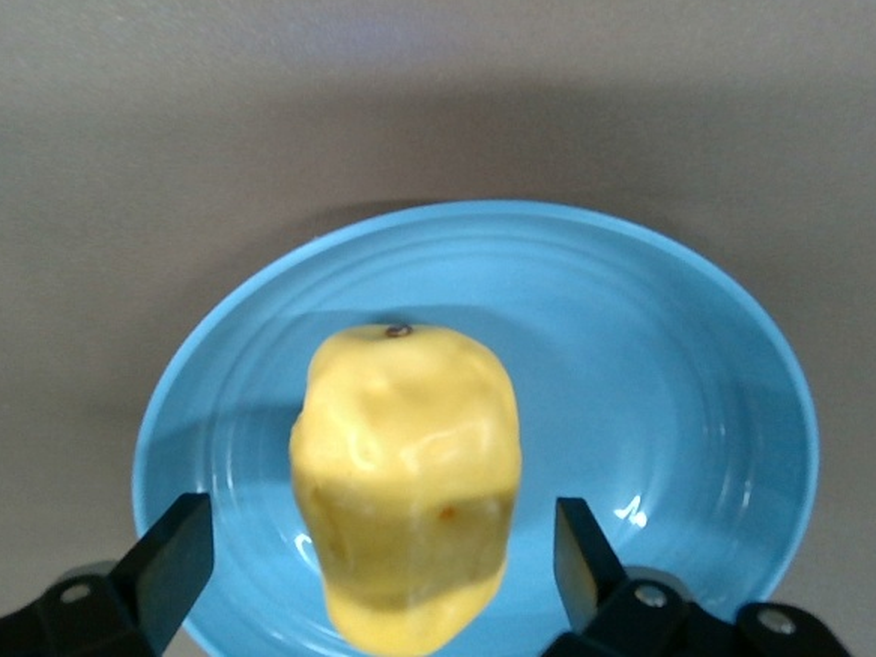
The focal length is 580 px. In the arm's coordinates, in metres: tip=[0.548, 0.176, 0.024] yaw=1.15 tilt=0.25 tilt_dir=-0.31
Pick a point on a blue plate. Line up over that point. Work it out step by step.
Blue plate: pixel (661, 390)
Spot straight below the gripper: (389, 510)
Error right in the picture ≈ 0.084 m
Error up in the picture ≈ 0.023 m
Picture right, in the arm's axes = (cos(yaw), sin(yaw)) = (cos(1.15), sin(1.15)) = (0.408, 0.913)
Picture up, in the arm's axes = (-sin(yaw), cos(yaw)) = (-0.913, 0.408)
Move = error right × picture right + error up × picture up = 0.084 × (0.408, 0.913) + 0.023 × (-0.913, 0.408) = (0.013, 0.086) m
Goal = tip + move = (0.548, 0.176) + (0.013, 0.086) = (0.561, 0.262) m
Length of the move = √(0.013² + 0.086²) = 0.087 m
Already lined up (within 0.02 m)? 0.087 ≥ 0.02, so no
